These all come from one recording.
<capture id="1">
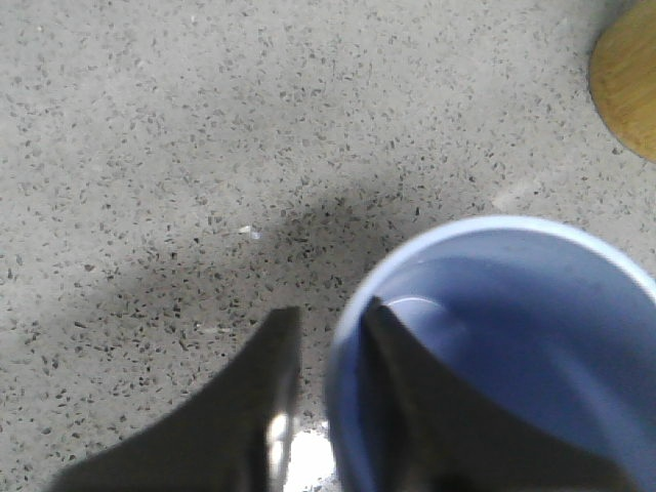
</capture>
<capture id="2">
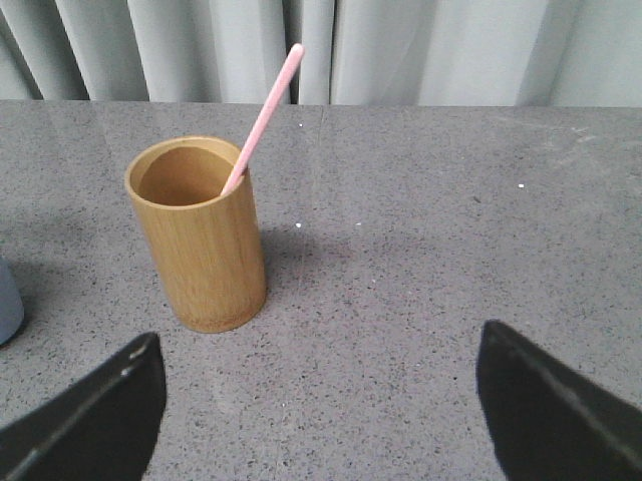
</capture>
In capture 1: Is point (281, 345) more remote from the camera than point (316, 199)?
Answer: No.
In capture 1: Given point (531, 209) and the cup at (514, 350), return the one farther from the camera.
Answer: Point (531, 209) is the farther one.
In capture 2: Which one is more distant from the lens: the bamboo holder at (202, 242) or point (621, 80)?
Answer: The more distant is point (621, 80).
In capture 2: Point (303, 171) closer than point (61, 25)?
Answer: Yes.
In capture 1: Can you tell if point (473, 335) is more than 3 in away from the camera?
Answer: Yes.
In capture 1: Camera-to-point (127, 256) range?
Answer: About 7.8 in.
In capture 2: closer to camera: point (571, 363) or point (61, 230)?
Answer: That's point (571, 363).
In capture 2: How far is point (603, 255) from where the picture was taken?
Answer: 17.2 in.
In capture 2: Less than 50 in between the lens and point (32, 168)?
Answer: Yes.
